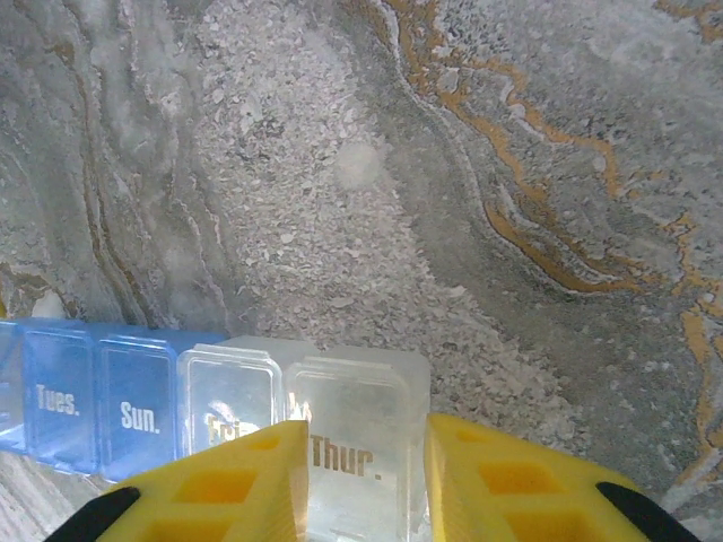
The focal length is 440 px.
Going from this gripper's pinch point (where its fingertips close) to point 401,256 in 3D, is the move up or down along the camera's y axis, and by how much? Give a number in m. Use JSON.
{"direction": "up", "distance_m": 0.039}

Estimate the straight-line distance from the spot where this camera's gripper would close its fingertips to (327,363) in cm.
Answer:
1.8

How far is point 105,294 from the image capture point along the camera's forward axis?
14.6 cm

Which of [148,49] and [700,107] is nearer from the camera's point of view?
[700,107]

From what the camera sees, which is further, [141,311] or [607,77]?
[141,311]

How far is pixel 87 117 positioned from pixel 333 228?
0.317 feet

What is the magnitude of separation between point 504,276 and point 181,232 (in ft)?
0.31

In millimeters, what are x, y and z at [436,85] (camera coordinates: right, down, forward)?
(17, -43, 101)

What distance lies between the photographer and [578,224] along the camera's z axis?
92 mm

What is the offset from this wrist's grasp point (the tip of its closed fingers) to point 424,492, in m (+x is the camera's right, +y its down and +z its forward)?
(0.013, 0.015, 0.007)

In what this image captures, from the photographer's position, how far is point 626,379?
0.09 m

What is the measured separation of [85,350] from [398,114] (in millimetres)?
102

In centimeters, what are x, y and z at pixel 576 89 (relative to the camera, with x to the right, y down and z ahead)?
(4.4, -3.8, 9.1)

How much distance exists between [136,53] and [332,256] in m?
0.09

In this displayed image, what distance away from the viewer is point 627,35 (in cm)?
8.7

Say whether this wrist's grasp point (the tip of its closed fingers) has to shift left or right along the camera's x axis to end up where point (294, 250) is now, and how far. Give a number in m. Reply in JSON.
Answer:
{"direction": "left", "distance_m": 0.019}

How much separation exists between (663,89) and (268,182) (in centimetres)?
9.2

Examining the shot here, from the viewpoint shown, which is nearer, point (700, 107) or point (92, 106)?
point (700, 107)

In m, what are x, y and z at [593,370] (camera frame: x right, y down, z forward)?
(0.049, 0.021, 0.093)

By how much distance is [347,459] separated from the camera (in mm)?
92

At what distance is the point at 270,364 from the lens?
0.10m

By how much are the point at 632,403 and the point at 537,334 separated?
0.075 ft

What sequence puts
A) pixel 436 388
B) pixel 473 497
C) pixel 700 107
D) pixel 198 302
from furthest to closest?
pixel 198 302 > pixel 436 388 > pixel 700 107 > pixel 473 497

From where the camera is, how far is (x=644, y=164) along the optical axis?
8.7 cm

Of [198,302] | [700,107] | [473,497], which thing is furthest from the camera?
[198,302]

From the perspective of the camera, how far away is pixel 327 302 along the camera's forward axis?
115 mm

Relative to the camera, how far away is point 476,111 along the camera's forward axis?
0.10 meters
